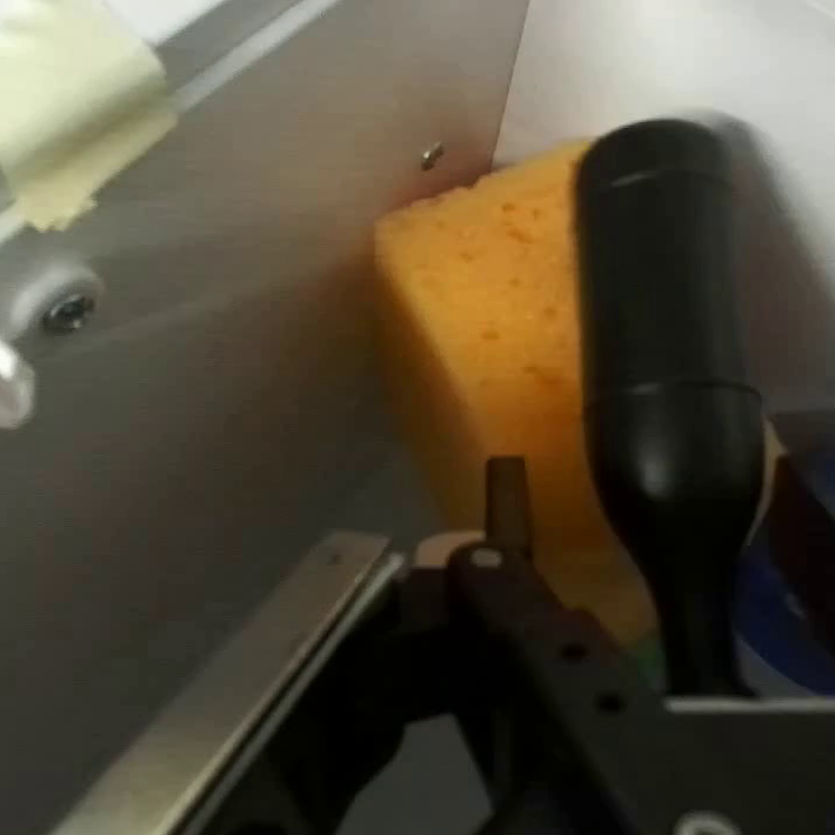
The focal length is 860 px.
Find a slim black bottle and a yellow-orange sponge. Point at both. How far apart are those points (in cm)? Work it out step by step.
Slim black bottle: at (666, 281), depth ≈ 16.0 cm
Yellow-orange sponge: at (489, 306), depth ≈ 18.3 cm
Difference in the image plane ≈ 3.3 cm
Depth difference = 18.3 - 16.0 = 2.3 cm
Total distance = sqrt(difference in the image plane^2 + depth difference^2) = sqrt(3.3^2 + 2.3^2) = 4.0 cm
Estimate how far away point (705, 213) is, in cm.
16.6
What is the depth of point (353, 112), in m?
0.164
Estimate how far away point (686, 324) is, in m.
0.156
